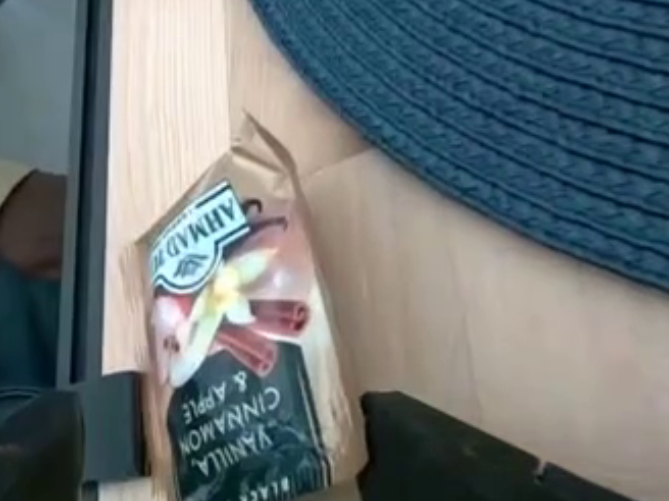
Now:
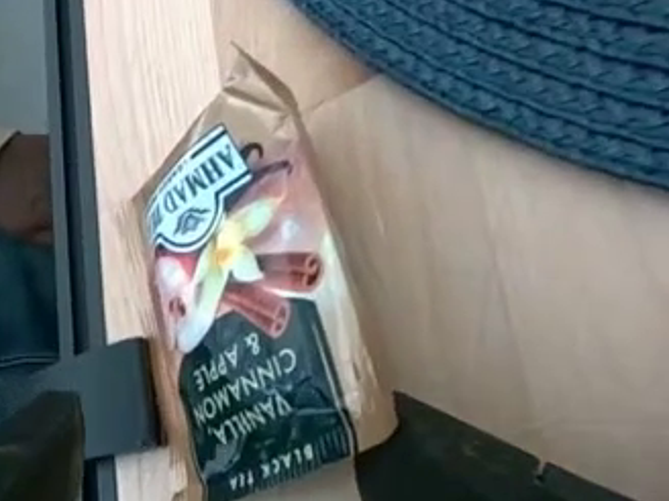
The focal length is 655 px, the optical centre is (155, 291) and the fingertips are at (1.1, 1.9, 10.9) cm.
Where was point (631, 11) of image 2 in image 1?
[595, 113]
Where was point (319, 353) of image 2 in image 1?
[301, 393]
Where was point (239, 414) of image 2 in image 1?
[223, 447]
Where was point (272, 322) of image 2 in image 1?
[259, 362]
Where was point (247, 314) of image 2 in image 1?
[237, 354]
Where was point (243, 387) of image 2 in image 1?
[228, 422]
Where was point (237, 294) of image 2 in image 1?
[229, 335]
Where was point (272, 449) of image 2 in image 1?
[251, 481]
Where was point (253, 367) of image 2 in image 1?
[239, 403]
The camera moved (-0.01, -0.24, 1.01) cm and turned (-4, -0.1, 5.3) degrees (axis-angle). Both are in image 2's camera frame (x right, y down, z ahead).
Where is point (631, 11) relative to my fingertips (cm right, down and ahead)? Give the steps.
In image 1: (595, 113)
Lens distortion: small
Without the rotation = (595, 113) rotated by (4, 0.1, -5.3) degrees = (586, 21)
Parallax in x = 586 - 631 = -45 px
Pixels from centre = 586 - 155 = 431 px
Depth = (focal length * move right - pixels from centre * move ahead) / parallax = (655 * (-0.01) - 431 * 1.01) / (-45) = (-6.55 - 435.31) / (-45) = -441.86 / (-45) = 9.8 cm
Right of the camera ~ 7.3 cm
Down from the camera ~ -4.3 cm
Offset = (right, down, depth) - fingertips = (7.3, -4.3, 9.8) - (1.1, 1.9, 10.9) = (6.2, -6.2, -1.1) cm
If I closed now, would that point be between the fingertips? no
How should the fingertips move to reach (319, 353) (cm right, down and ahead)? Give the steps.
In image 1: (301, 393)
Lens distortion: small
Without the rotation = (301, 393) rotated by (4, 0.1, -5.3) degrees = (308, 333)
Parallax in y = 333 - 353 = -20 px
Pixels from centre = 333 - 291 = 42 px
Depth = (focal length * move down - pixels from centre * move ahead) / parallax = (655 * (-0.24) - 42 * 1.01) / (-20) = (-157.2 - 42.42) / (-20) = -199.62 / (-20) = 10.0 cm
Right of the camera = (x - centre x) * depth / focal length = (319 - 155) * 10.0 / 655 = 2.5 cm
Down from the camera = (y - centre y) * depth / focal length = (353 - 291) * 10.0 / 655 = 0.9 cm
Offset = (right, down, depth) - fingertips = (2.5, 0.9, 10.0) - (1.1, 1.9, 10.9) = (1.4, -1.0, -0.9) cm
If I closed now, would that point be between the fingertips? maybe
